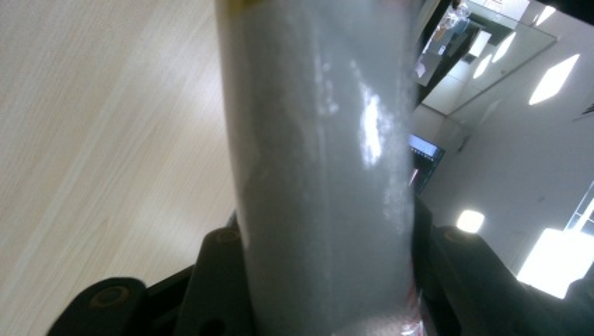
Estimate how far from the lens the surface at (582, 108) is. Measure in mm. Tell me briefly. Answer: Seen from the camera, the surface at (582, 108) lies at a depth of 3200 mm.
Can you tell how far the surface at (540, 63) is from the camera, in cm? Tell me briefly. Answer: The camera sees the surface at (540, 63) at a depth of 386 cm.
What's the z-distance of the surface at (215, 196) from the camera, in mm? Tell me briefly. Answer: From the viewpoint of this photo, the surface at (215, 196) is 513 mm away.
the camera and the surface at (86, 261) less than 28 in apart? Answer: Yes
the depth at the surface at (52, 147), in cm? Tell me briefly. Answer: The surface at (52, 147) has a depth from the camera of 19 cm.
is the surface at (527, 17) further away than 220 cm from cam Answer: Yes
